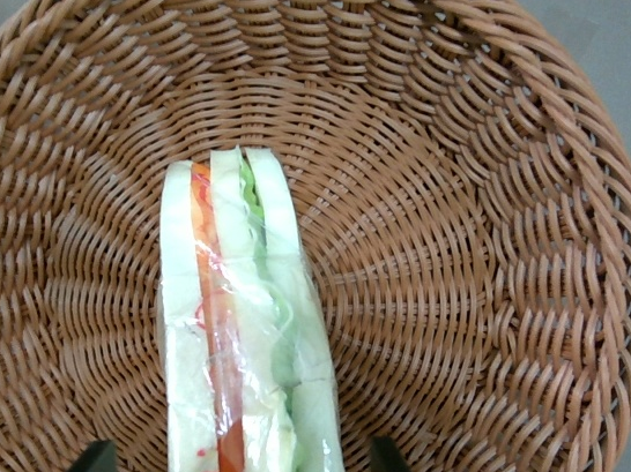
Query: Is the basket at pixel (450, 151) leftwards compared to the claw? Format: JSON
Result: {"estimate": false}
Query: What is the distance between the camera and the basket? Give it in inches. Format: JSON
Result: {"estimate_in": 7.8}
